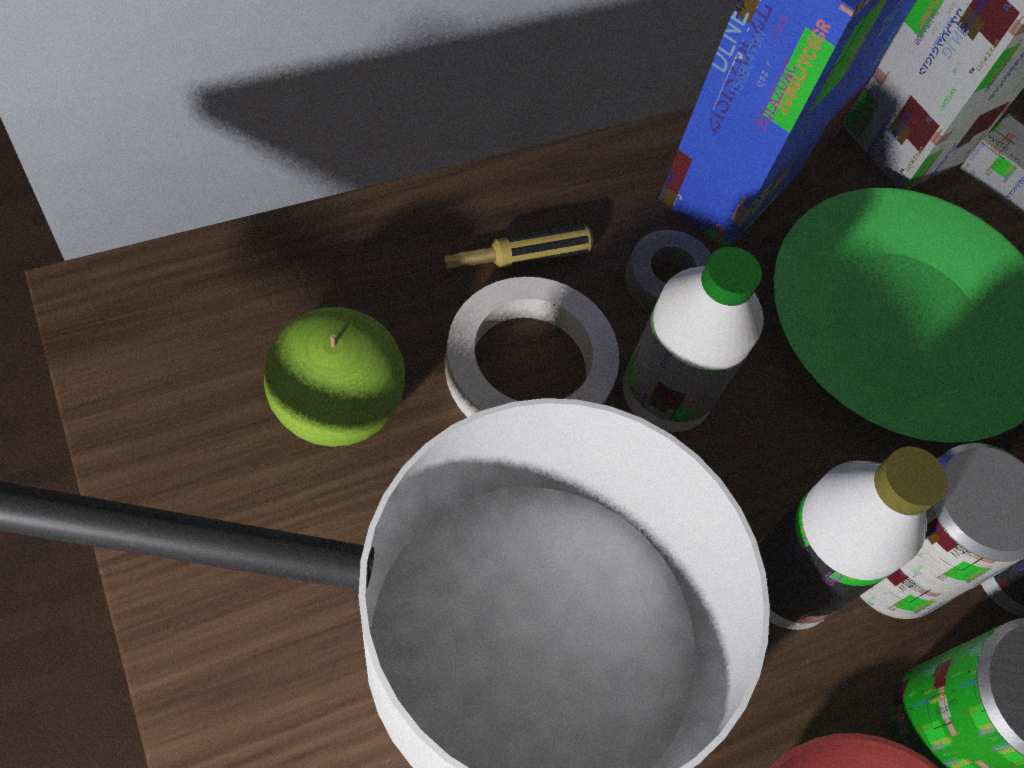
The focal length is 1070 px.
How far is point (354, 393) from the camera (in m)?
0.601
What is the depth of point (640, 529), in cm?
64.9
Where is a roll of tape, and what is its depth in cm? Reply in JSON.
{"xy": [534, 305], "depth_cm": 70.2}
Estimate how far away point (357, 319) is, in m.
0.619
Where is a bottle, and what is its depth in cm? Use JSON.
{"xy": [695, 341], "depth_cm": 59.9}
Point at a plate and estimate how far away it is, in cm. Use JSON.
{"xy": [907, 313], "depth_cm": 75.1}
